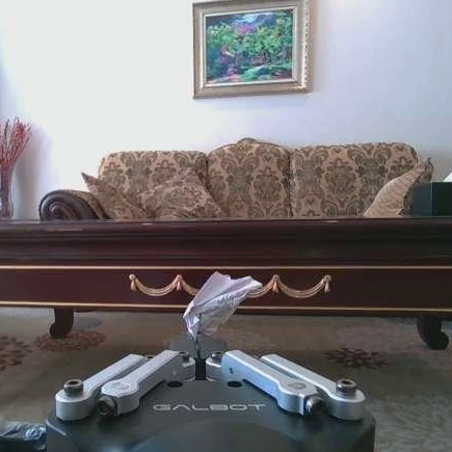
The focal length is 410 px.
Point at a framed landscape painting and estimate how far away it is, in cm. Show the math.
Location: (249, 44)
Opposite edges: (194, 48), (309, 48)
Size in the image = 309 - 194 = 115 px
Real size ~ 79.0 cm
Depth = focal length * real size / size in the image = 410 * 79.0 / 115 = 281.7 cm
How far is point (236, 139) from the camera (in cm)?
292.7
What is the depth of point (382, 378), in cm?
127.3
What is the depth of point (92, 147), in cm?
310.1
